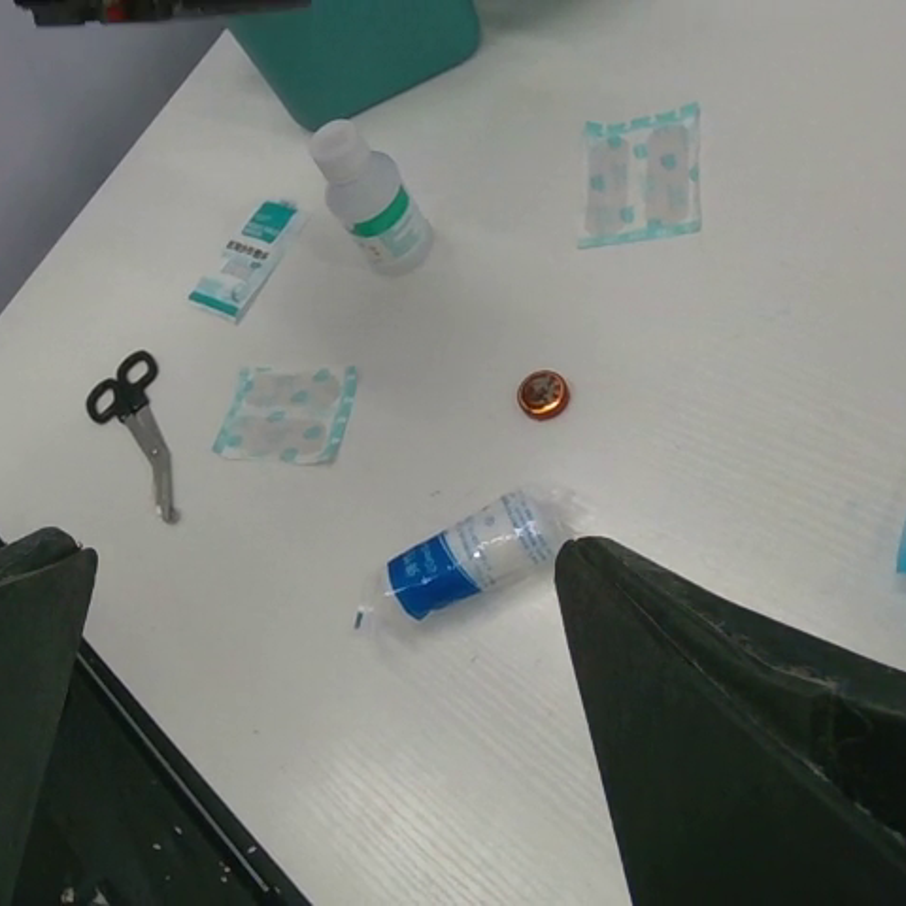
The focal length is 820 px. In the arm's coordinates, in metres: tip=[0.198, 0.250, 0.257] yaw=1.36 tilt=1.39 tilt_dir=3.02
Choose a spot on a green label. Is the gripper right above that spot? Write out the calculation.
Green label: pixel (384, 221)
Spot straight below the gripper: (604, 743)
Error right in the image ≈ -0.071 m
Error up in the image ≈ 0.283 m
Image right, in the arm's axes = (cos(yaw), sin(yaw)) = (cos(1.36), sin(1.36)) = (0.209, 0.978)
Image up, in the arm's axes = (-sin(yaw), cos(yaw)) = (-0.978, 0.209)
Move = error right × image right + error up × image up = -0.071 × (0.209, 0.978) + 0.283 × (-0.978, 0.209) = (-0.292, -0.010) m
Goal = tip + move = (0.198, 0.250) + (-0.292, -0.010) = (-0.094, 0.240) m
Distance to move = √((-0.292)² + (-0.010)²) = 0.292 m
Lined up (within 0.02 m)? 0.292 ≥ 0.02, so no
